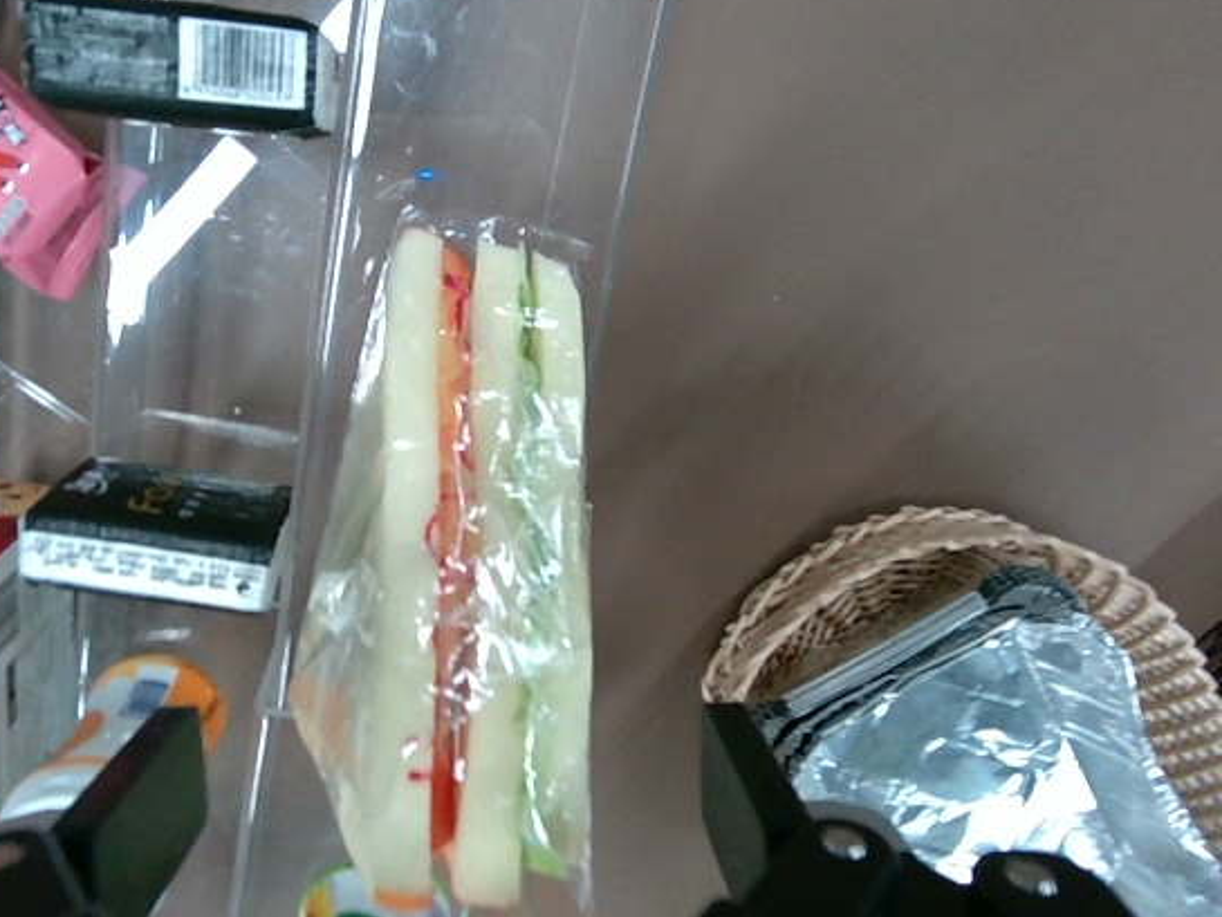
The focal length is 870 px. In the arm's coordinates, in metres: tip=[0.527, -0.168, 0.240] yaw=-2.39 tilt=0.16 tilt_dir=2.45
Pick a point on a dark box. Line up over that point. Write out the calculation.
Dark box: at (158, 534)
Where the gripper would land: (463, 667)
Gap right in the image ~ -0.095 m
Gap up in the image ~ -0.010 m (measured parallel to the ground, though from here the point appears above the landing spot)
Image right, in the arm's axes = (cos(yaw), sin(yaw)) = (cos(-2.39), sin(-2.39)) = (-0.731, -0.683)
Image up, in the arm's axes = (-sin(yaw), cos(yaw)) = (0.683, -0.731)
Move = gap right * image right + gap up * image up = -0.095 * (-0.731, -0.683) + (-0.010) * (0.683, -0.731) = (0.063, 0.072) m
Target = tip + move = (0.527, -0.168) + (0.063, 0.072) = (0.590, -0.096) m
Distance to move = sqrt(0.063**2 + 0.072**2) = 0.096 m
Lined up before the move (within 0.02 m)? 0.096 >= 0.02, so no
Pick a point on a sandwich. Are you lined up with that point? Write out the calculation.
Sandwich: at (460, 617)
Where the gripper would land: (463, 667)
Gap right in the image ~ 0.000 m
Gap up in the image ~ 0.007 m
Image right, in the arm's axes = (cos(yaw), sin(yaw)) = (cos(-2.39), sin(-2.39)) = (-0.731, -0.683)
Image up, in the arm's axes = (-sin(yaw), cos(yaw)) = (0.683, -0.731)
Move = gap right * image right + gap up * image up = 0.000 * (-0.731, -0.683) + 0.007 * (0.683, -0.731) = (0.005, -0.005) m
Target = tip + move = (0.527, -0.168) + (0.005, -0.005) = (0.532, -0.173) m
Distance to move = sqrt(0.005**2 + (-0.005)**2) = 0.007 m
Lined up (within 0.02 m)? 0.007 < 0.02, so yes
